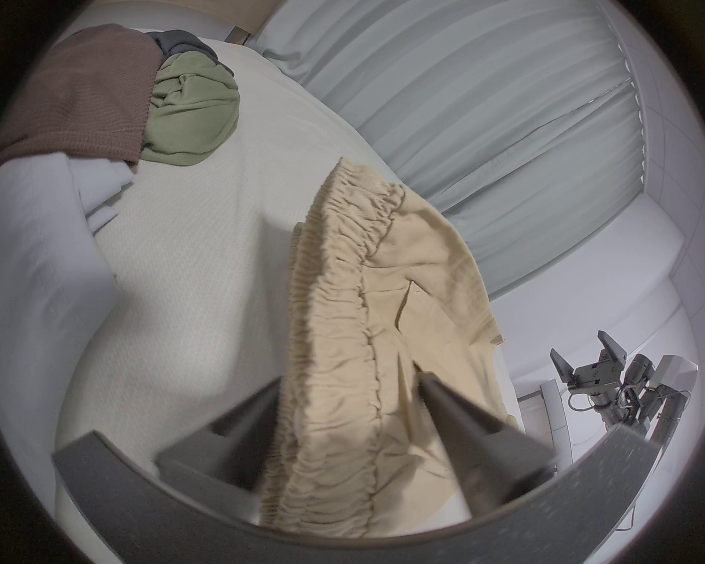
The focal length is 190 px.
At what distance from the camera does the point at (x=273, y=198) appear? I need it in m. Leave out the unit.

0.134

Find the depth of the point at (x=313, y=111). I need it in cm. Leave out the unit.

40.2

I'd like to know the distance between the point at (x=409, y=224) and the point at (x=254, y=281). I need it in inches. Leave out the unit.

3.5

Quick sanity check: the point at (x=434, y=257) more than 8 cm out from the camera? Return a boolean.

True

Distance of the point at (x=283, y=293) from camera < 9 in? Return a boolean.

True

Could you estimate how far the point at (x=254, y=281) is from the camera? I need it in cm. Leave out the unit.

9.4

